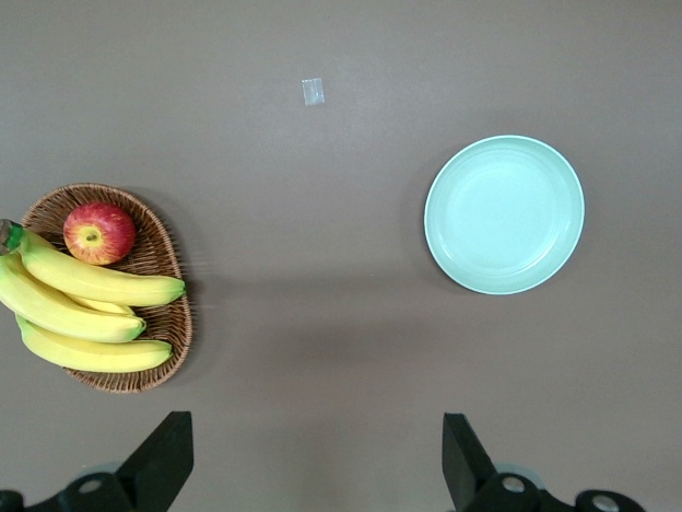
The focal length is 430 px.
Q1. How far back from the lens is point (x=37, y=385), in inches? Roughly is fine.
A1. It's 23 in away.

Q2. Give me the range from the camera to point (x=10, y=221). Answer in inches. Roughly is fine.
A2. 17 in.

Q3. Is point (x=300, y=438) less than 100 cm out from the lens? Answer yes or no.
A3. yes

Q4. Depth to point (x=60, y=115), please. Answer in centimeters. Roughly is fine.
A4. The depth is 53 cm.

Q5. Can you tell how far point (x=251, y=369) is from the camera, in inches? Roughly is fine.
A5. 23 in, roughly.

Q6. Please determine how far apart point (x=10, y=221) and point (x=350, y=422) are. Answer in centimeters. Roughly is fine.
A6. approx 47 cm

